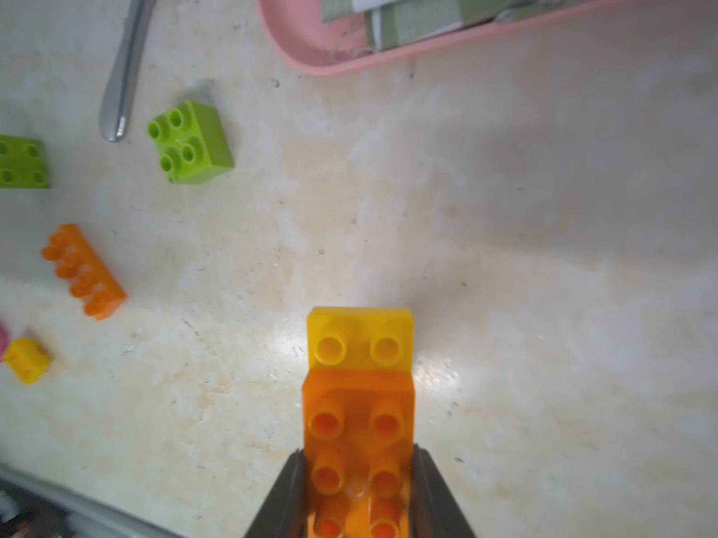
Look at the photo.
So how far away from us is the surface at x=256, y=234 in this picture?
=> 0.187 metres
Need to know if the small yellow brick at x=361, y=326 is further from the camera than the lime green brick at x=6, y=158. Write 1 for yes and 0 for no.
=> 0
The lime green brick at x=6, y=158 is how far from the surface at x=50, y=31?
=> 0.081 metres
